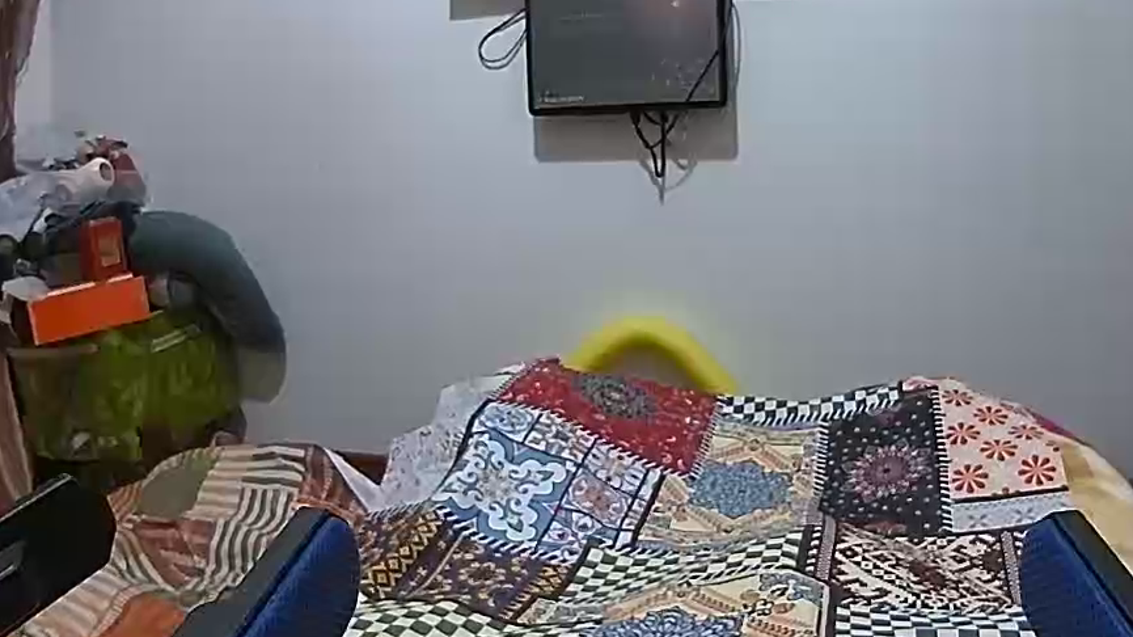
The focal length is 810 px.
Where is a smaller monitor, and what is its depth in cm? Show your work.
Position in the image: (616, 36)
Opposite edges: (527, 43), (726, 31)
Apparent size = √((726 - 527)² + (43 - 31)²) = 199 px
True size ≈ 39.0 cm
Distance from the camera = focal length · true size / apparent size = 810 · 39.0 / 199 = 158.7 cm
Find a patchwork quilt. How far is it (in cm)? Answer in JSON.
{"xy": [769, 628], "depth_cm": 51.7}
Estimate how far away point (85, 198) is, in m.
1.438
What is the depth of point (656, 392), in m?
1.060
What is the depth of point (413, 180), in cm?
169.3
